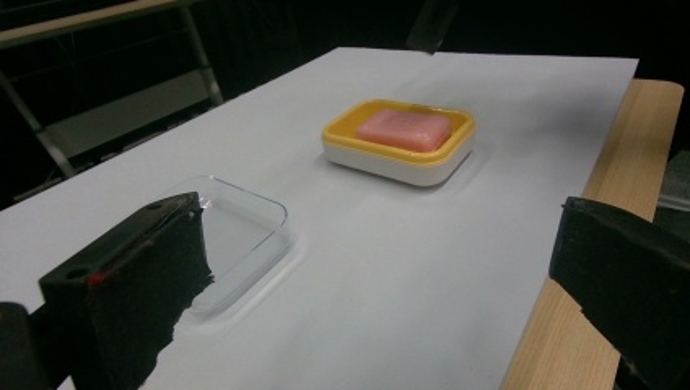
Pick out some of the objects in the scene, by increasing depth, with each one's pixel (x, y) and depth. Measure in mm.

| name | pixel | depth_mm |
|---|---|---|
| clear plastic container | [246, 233] | 293 |
| pink soap bar | [419, 132] | 300 |
| yellow white soap dish | [340, 142] | 325 |

